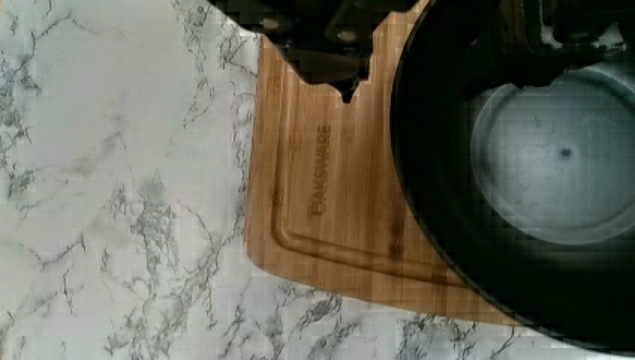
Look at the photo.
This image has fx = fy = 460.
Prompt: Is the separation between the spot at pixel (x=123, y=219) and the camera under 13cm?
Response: no

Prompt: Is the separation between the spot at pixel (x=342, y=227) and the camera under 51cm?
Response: yes

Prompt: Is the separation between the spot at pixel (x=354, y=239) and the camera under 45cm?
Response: yes

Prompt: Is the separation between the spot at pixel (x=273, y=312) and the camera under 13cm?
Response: no

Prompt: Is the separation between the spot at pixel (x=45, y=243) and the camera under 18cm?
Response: no

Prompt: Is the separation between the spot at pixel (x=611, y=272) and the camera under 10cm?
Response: no

